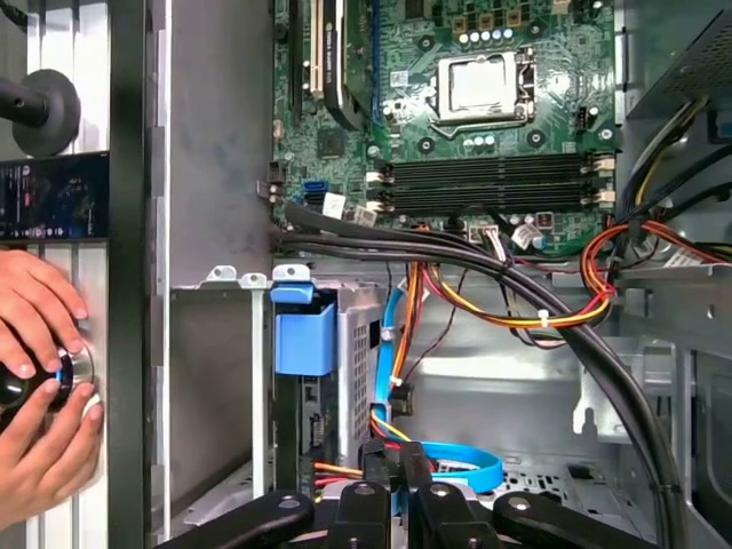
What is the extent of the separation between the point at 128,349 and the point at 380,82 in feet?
0.82

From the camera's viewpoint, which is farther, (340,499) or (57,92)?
(57,92)

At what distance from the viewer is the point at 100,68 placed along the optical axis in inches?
16.39

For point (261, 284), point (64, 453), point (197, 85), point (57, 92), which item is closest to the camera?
point (261, 284)

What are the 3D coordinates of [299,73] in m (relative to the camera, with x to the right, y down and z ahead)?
(-0.052, -0.159, 0.346)

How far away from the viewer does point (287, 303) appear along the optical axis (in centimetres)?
20.1

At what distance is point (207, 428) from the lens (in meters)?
0.27

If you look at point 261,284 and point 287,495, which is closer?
point 287,495

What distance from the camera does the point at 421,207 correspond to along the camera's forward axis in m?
0.32

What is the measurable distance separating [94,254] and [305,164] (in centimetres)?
22.8

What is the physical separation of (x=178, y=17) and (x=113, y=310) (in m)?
0.17

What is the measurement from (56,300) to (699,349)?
1.539 ft

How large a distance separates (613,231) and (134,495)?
0.29 metres

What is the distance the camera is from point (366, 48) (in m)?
0.31

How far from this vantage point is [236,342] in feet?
1.02

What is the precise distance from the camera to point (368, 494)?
0.11 meters

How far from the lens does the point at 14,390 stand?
0.38 meters

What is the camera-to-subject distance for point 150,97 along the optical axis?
0.20 metres

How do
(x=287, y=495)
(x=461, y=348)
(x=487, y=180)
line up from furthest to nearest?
(x=461, y=348)
(x=487, y=180)
(x=287, y=495)

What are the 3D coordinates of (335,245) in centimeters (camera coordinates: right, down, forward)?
(-1.8, -2.1, 26.8)

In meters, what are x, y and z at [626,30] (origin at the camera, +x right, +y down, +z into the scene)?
(0.176, -0.169, 0.302)

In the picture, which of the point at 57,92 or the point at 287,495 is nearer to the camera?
the point at 287,495

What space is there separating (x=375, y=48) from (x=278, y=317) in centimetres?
23.1
